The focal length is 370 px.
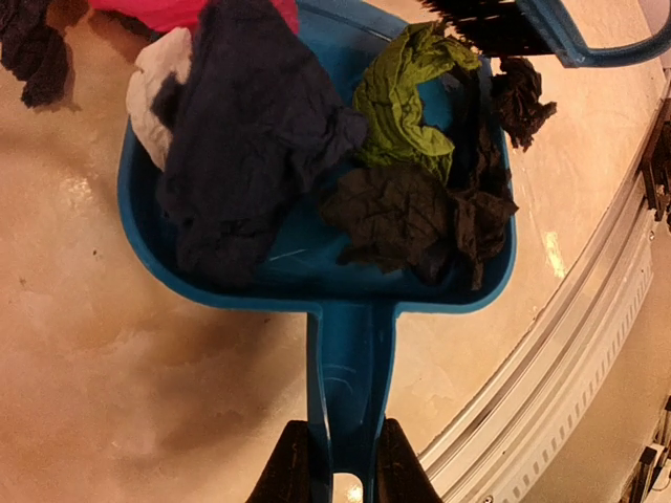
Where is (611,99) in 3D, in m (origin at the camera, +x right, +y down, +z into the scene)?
(0.217, -0.121, 0.218)

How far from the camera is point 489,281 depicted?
0.335 feet

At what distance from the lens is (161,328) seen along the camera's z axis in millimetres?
99

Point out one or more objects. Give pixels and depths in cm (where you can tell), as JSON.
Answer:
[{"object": "brush", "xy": [572, 51]}, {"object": "dustpan", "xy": [294, 268], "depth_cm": 9.8}]

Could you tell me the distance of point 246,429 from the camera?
11.3cm

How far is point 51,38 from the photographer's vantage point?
71mm

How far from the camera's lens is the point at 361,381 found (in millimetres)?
86

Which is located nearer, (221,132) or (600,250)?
(221,132)

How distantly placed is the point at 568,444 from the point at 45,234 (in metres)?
0.338

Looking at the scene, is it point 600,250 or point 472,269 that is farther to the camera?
point 600,250

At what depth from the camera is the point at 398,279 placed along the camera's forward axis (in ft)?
0.349

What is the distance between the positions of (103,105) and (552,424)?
290 mm

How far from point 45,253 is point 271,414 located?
88 millimetres

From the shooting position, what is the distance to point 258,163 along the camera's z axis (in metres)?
0.071

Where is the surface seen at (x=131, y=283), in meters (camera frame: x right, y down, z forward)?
(-0.058, 0.009, 0.094)

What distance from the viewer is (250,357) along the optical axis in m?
0.112

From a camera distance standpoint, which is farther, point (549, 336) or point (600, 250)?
point (600, 250)

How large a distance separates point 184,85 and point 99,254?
5.3cm
